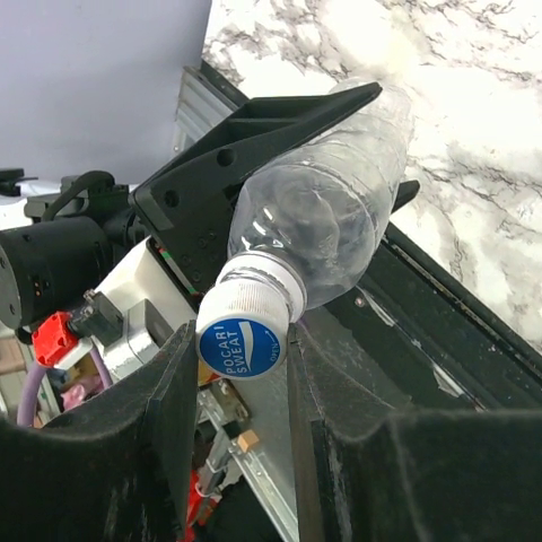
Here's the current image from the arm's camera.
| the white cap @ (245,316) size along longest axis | 4 centimetres |
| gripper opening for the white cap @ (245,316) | 3 centimetres |
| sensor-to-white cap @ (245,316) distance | 12 centimetres |
